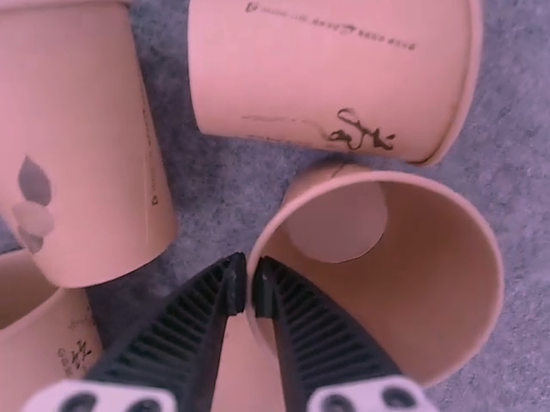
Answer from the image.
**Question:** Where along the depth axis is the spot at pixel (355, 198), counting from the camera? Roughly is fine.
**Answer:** ~7 inches.

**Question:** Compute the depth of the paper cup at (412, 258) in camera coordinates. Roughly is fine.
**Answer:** ~7 inches.

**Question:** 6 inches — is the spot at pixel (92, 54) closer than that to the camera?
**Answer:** Yep.

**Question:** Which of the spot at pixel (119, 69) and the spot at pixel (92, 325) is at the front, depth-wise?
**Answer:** The spot at pixel (119, 69).

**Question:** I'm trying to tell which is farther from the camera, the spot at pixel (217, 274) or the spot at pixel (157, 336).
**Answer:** The spot at pixel (217, 274).

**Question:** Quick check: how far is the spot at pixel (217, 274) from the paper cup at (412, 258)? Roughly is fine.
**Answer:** ~3 inches.

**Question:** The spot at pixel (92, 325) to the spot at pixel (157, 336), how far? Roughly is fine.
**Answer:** ~3 inches.

